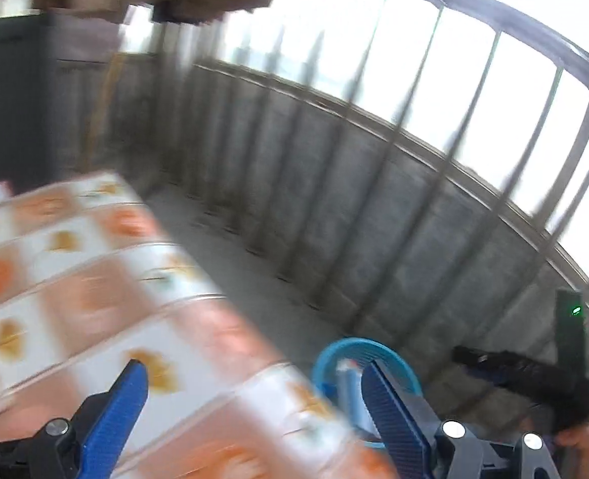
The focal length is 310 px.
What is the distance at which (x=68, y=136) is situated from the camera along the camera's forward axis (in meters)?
1.130

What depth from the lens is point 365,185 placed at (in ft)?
2.859

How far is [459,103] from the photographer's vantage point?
24.03 inches

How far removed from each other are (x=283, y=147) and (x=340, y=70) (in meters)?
0.336

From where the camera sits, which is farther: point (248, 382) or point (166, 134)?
point (166, 134)

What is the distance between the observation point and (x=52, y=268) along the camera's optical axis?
24.6 centimetres

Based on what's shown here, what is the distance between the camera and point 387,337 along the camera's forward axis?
94.2 cm

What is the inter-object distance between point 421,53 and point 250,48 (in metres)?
0.587

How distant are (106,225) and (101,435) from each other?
12.87 inches

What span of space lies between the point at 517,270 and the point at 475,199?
21.0 cm

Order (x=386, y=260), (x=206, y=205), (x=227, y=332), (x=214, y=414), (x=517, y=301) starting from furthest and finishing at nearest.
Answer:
(x=206, y=205), (x=386, y=260), (x=517, y=301), (x=227, y=332), (x=214, y=414)

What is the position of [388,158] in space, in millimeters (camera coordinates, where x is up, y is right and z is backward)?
(222, 257, -801)

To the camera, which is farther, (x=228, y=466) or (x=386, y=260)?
(x=386, y=260)

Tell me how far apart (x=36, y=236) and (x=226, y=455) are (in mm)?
317

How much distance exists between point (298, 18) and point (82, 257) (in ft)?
2.895

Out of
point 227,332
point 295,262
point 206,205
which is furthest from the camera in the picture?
point 206,205

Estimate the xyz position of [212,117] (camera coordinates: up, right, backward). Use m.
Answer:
(0.500, -0.313, -1.160)

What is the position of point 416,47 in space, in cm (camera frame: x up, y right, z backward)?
(47.0, 30.8, -61.0)

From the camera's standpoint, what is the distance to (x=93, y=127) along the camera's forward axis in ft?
3.795

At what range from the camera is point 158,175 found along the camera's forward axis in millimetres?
1360

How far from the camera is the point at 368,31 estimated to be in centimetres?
66.5

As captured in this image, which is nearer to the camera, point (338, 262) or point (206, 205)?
point (338, 262)

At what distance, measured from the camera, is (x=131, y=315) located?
240 mm
